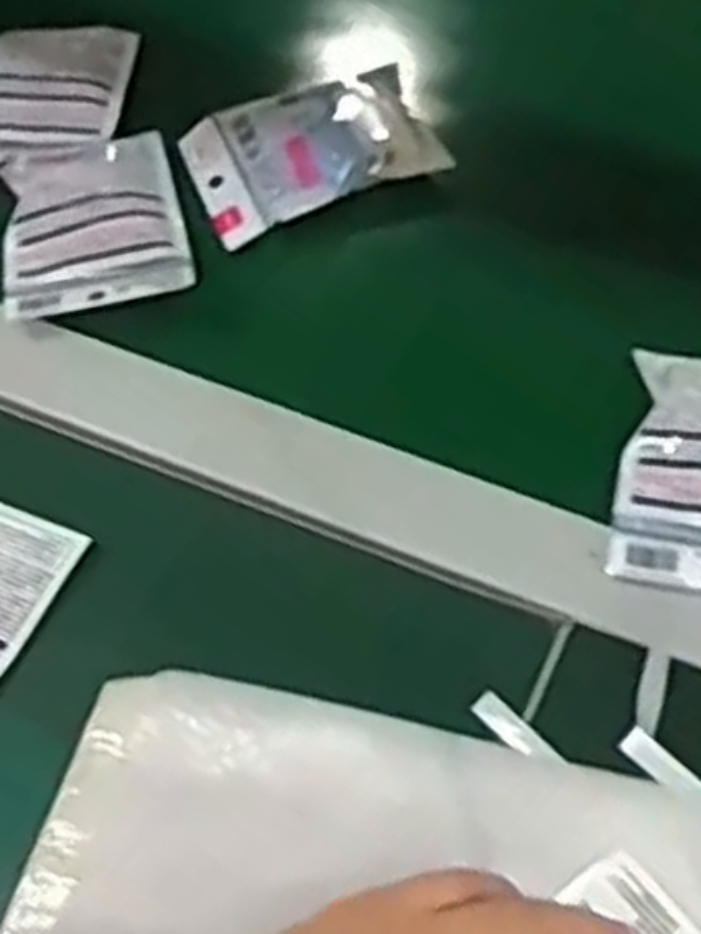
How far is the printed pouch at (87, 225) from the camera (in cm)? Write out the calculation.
Opposite edges: (1, 255), (183, 213)
Actual span ~ 9.9 cm
Span in the image = sqrt((183 - 1)**2 + (255 - 213)**2) = 187 px
Focal length ~ 1310 px
Distance from the camera = focal length * actual span / span in the image = 1310 * 9.9 / 187 = 69.4 cm
